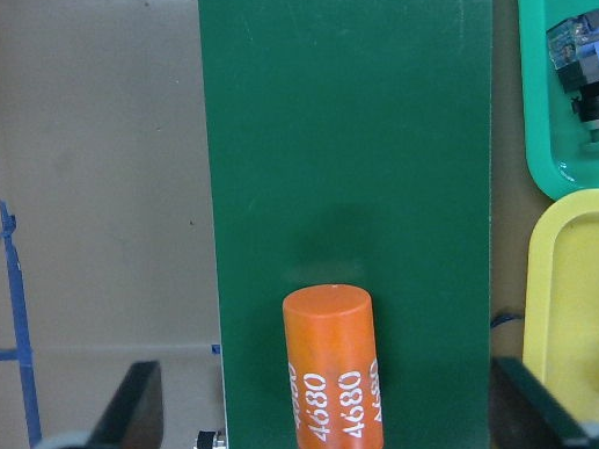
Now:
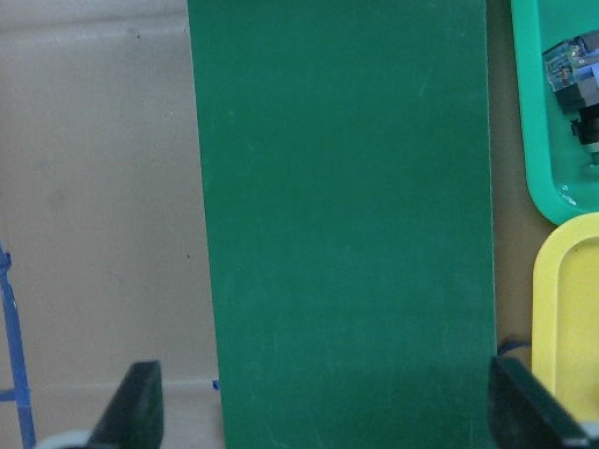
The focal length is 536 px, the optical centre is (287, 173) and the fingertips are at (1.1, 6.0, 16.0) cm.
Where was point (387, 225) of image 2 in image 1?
[388, 196]
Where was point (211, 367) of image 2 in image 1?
[210, 331]
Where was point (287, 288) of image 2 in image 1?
[290, 256]
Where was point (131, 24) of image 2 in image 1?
out of view
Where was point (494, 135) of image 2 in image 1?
[495, 113]
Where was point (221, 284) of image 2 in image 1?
[225, 247]
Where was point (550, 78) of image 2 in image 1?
[553, 56]
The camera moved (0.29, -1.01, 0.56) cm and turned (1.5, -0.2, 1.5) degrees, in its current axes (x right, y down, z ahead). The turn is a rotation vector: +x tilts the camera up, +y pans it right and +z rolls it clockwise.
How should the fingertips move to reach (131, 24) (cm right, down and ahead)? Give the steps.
In image 1: out of view, so can't triangulate
Depth ≈ 34.7 cm
Right of the camera = (x - centre x) * depth / focal length = (131 - 287) * 34.7 / 536 = -10.1 cm
Down from the camera = (y - centre y) * depth / focal length = (24 - 173) * 34.7 / 536 = -9.6 cm
From the fingertips = (right, down, depth) - fingertips = (-10.1, -9.6, 34.7) - (1.1, 6.0, 16.0) = (-11.2, -15.6, 18.7) cm
Is that point where the fingertips would close? no
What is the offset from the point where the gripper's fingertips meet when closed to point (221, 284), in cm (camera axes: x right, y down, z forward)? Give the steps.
In image 1: (225, 247)
Lens distortion: small
Corrected for the turn = (225, 247) rotated by (-1.5, 0.2, -1.5) degrees = (229, 263)
Disparity in y = 263 - 284 = -21 px
Pixels from centre = 263 - 173 = 90 px
Depth = (focal length * move down - pixels from centre * move ahead) / disparity = (536 * (-1.01) - 90 * 0.56) / (-21) = (-541.36 - 50.4) / (-21) = -591.76 / (-21) = 28.2 cm
Right of the camera = (x - centre x) * depth / focal length = (221 - 287) * 28.2 / 536 = -3.5 cm
Down from the camera = (y - centre y) * depth / focal length = (284 - 173) * 28.2 / 536 = 5.8 cm
From the fingertips = (right, down, depth) - fingertips = (-3.5, 5.8, 28.2) - (1.1, 6.0, 16.0) = (-4.6, -0.2, 12.2) cm
Is that point where the fingertips would close? no
